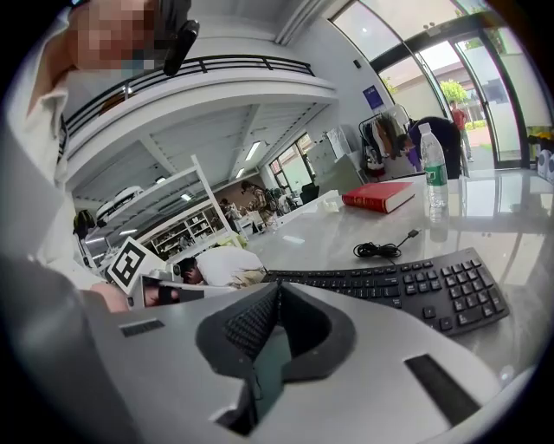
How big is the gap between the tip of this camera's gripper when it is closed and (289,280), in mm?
184

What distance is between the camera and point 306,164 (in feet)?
14.55

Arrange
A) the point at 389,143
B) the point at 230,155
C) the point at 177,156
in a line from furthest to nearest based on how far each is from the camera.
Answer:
the point at 230,155 > the point at 177,156 > the point at 389,143

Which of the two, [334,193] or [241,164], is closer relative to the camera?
[334,193]

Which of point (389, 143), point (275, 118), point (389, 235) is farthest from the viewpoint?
point (275, 118)

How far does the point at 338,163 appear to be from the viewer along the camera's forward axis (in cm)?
269.6

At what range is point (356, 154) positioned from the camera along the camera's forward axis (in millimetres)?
2400

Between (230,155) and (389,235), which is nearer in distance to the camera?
(389,235)

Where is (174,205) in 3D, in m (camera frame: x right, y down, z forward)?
(-4.131, -0.557, 4.359)

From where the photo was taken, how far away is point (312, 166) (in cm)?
356.5

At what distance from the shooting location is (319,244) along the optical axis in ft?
1.30

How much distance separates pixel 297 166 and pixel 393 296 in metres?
5.08

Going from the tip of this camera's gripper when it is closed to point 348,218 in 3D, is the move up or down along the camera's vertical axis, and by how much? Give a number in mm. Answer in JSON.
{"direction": "up", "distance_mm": 57}

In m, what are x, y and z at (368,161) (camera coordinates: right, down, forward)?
(1.774, -1.167, 2.215)

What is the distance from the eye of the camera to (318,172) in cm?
347.2

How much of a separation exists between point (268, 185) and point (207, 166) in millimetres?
2397

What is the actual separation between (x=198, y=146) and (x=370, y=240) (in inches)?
139.39

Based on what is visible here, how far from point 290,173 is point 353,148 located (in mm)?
2778

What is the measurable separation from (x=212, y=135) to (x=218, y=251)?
2.73 m

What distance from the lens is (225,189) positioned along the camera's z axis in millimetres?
4983

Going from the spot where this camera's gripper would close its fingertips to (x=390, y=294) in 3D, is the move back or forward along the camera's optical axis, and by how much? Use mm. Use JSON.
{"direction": "forward", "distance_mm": 30}

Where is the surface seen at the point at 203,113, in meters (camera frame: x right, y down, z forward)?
(-1.055, -1.491, 1.385)

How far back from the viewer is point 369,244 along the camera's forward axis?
250mm

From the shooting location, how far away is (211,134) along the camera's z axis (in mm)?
2387

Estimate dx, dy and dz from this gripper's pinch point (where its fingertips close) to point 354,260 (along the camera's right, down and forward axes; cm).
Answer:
(17.2, 3.6, 15.4)

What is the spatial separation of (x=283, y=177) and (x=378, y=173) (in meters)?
3.46

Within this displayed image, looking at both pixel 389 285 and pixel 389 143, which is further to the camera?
pixel 389 143
